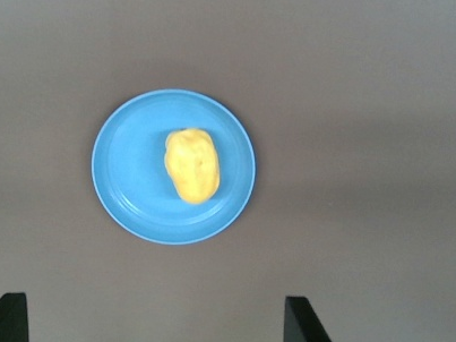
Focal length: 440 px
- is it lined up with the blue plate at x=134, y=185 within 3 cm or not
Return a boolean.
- false
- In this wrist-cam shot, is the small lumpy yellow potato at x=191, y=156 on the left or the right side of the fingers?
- Pretty sure it's right.
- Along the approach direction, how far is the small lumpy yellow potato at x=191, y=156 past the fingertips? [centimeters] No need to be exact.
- About 33 cm, forward only.
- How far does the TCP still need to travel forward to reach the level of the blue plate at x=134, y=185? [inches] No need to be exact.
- About 15 in along the axis.
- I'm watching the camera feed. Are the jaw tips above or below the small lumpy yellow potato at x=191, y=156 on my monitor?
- In the camera image, the jaw tips are below the small lumpy yellow potato at x=191, y=156.
